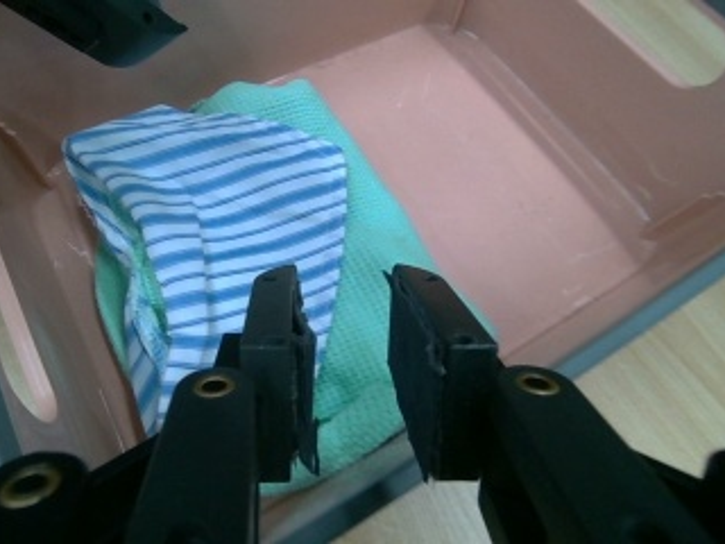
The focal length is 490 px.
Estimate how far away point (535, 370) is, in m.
0.071
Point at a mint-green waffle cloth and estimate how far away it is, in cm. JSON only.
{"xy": [354, 404], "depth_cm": 16.6}
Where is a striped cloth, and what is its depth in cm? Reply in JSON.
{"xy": [211, 189], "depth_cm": 18.9}
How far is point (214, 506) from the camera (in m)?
0.049
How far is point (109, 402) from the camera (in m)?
0.184
